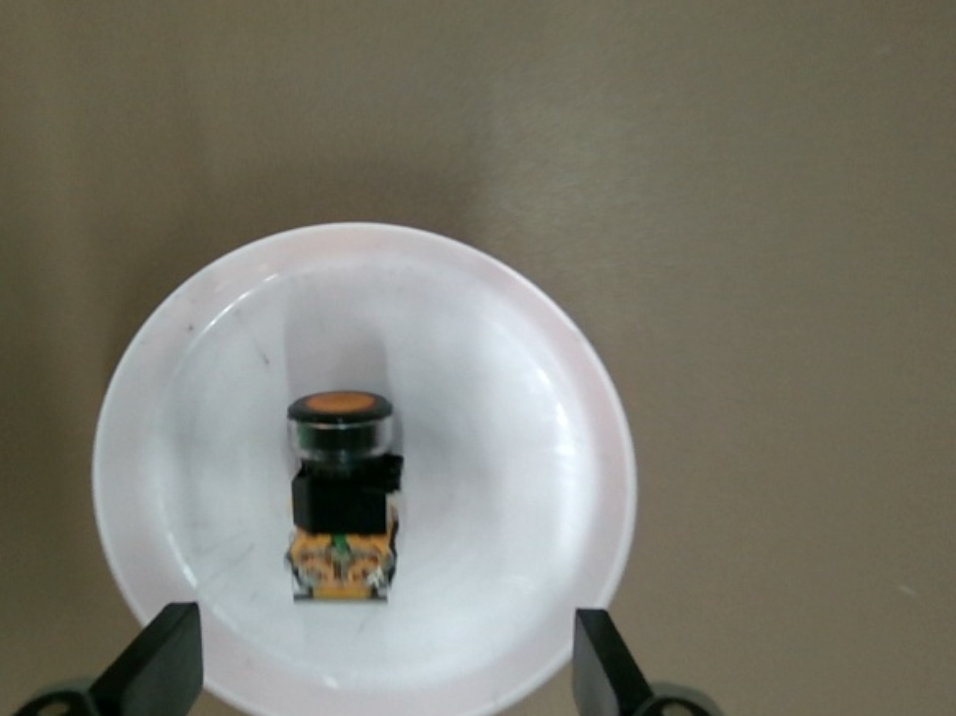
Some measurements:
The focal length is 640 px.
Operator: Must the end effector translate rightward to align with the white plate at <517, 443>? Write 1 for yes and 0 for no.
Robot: 1
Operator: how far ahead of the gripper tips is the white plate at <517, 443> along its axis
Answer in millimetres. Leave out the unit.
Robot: 68
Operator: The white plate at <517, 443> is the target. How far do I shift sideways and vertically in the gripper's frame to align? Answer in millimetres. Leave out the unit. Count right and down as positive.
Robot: 41, -34
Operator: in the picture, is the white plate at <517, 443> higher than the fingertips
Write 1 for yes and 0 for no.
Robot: 1
